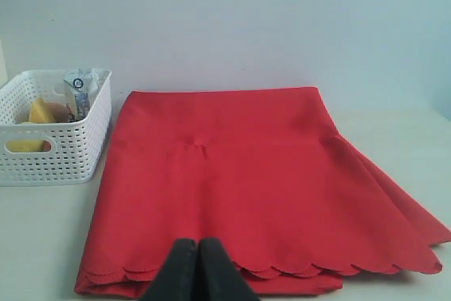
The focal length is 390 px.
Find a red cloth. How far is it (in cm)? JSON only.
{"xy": [248, 177], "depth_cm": 49.9}
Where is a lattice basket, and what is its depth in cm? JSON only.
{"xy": [45, 161], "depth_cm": 48.6}
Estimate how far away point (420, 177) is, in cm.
50.8
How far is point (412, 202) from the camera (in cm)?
43.2
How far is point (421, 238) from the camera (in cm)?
38.9
